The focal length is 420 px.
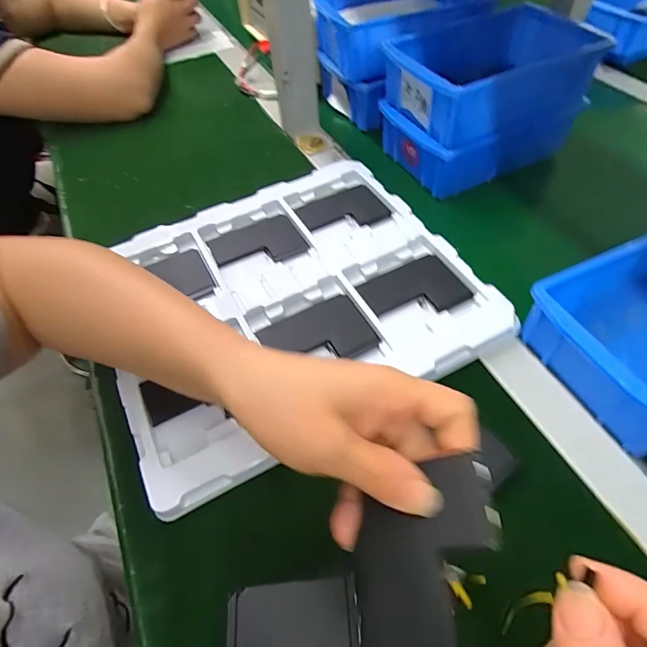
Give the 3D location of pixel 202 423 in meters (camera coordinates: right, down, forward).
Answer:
(-0.092, 0.076, 0.319)

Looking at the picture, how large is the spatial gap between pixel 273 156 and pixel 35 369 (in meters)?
0.913

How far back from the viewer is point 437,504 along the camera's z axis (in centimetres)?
18.3

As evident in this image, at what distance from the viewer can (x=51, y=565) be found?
0.768ft

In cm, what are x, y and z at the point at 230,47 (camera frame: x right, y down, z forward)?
(-17.6, -52.2, 79.2)

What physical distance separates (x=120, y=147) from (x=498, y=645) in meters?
0.695

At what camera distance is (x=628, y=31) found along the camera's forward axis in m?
0.592

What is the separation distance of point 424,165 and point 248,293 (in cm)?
24.8

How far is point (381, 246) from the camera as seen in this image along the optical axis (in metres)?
0.415

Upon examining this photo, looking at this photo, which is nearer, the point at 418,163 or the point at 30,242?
the point at 30,242

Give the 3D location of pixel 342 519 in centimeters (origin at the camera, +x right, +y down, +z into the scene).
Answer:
(1.0, 9.9, 21.2)

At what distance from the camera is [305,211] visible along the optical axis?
1.502 ft

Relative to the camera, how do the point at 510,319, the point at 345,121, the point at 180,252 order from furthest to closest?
the point at 345,121 → the point at 180,252 → the point at 510,319

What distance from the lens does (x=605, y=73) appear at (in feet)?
2.038

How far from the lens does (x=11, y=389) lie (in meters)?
1.070

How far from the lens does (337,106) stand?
60.5 centimetres

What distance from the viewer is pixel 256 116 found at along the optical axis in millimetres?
596

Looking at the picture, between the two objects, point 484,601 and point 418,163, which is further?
point 418,163

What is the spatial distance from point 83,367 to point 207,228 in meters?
0.891

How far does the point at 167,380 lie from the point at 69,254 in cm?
11.1

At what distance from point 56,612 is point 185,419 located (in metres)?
0.134

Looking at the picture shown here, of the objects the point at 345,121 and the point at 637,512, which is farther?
the point at 345,121

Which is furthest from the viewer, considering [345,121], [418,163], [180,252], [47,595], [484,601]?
[345,121]
